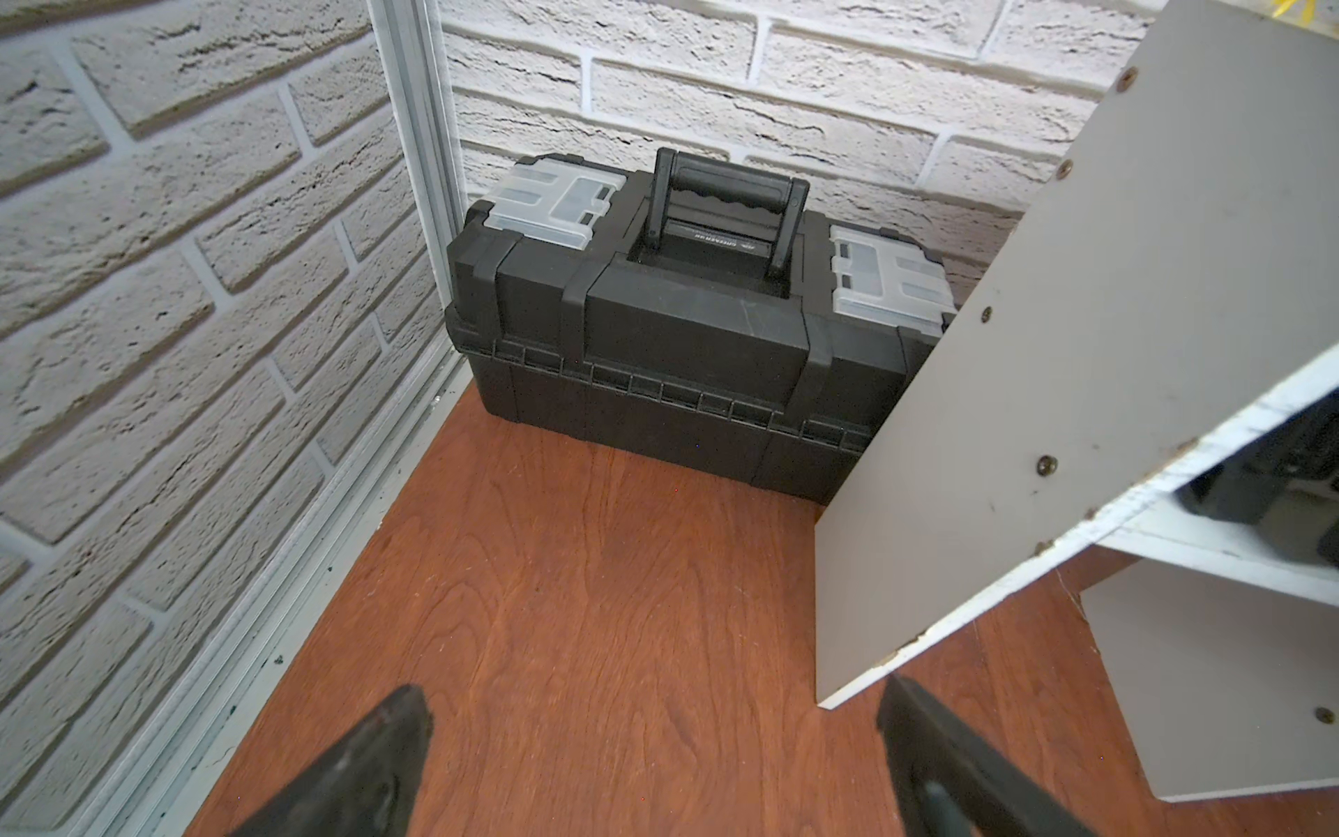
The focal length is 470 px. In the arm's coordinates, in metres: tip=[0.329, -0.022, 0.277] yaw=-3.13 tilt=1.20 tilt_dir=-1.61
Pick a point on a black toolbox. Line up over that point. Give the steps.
Black toolbox: at (648, 329)
Spot straight below the gripper: (607, 813)
Error right in the image: about 0.006 m
Error up in the image: about 0.253 m
Image right, in the arm's axes = (cos(yaw), sin(yaw)) = (cos(-3.13), sin(-3.13)) = (-1.000, -0.012)
Image up, in the arm's axes = (-sin(yaw), cos(yaw)) = (0.012, -1.000)
Move = error right * image right + error up * image up = 0.006 * (-1.000, -0.012) + 0.253 * (0.012, -1.000) = (-0.003, -0.253) m
Goal = tip + move = (0.329, -0.022) + (-0.003, -0.253) = (0.326, -0.275) m
Distance to move = sqrt((-0.003)^2 + (-0.253)^2) = 0.253 m
Lined up to begin with (within 0.02 m)? 0.253 >= 0.02, so no
